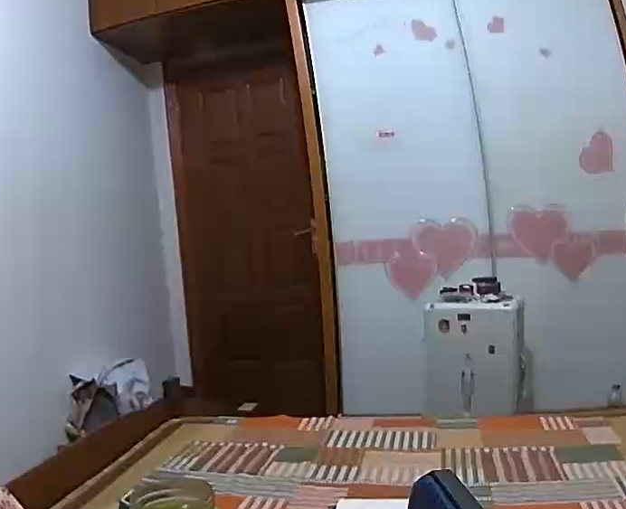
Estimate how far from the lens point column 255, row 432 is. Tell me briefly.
Depth: 150 cm.

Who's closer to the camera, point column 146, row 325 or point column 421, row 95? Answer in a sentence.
Point column 421, row 95 is closest.

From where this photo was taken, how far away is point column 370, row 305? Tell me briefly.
241 cm, roughly.

